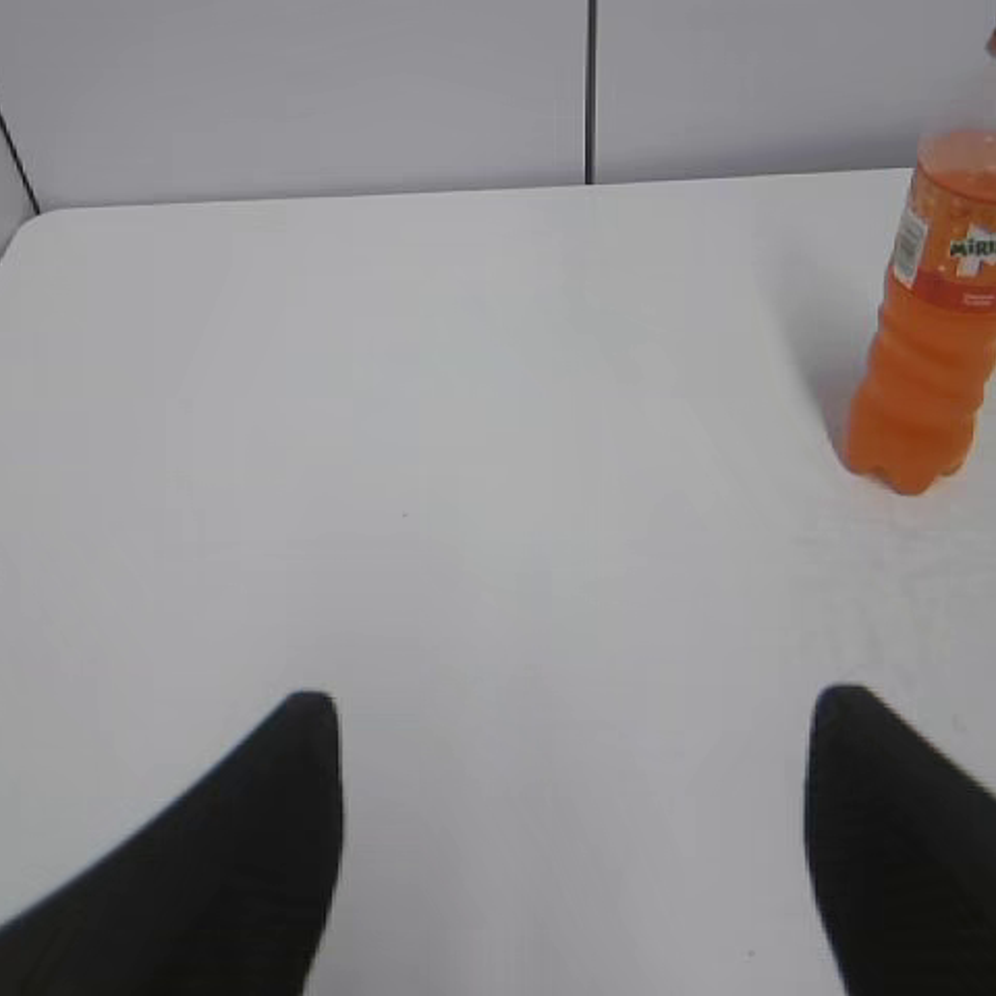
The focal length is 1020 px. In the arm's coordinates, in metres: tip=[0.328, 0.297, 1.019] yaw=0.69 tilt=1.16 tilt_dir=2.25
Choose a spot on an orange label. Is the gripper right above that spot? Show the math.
Orange label: at (963, 250)
Going straight down, the gripper lands: below the image
Offset right in the image: about 0.167 m
Offset up in the image: about 0.301 m
Image right, in the arm's axes = (cos(yaw), sin(yaw)) = (cos(0.69), sin(0.69)) = (0.771, 0.637)
Image up, in the arm's axes = (-sin(yaw), cos(yaw)) = (-0.637, 0.771)
Move = offset right * image right + offset up * image up = 0.167 * (0.771, 0.637) + 0.301 * (-0.637, 0.771) = (-0.063, 0.338) m
New position = tip + move = (0.328, 0.297) + (-0.063, 0.338) = (0.265, 0.635) m
Length of the move = sqrt((-0.063)^2 + 0.338^2) = 0.344 m
Lined up (within 0.02 m)? 0.344 >= 0.02, so no
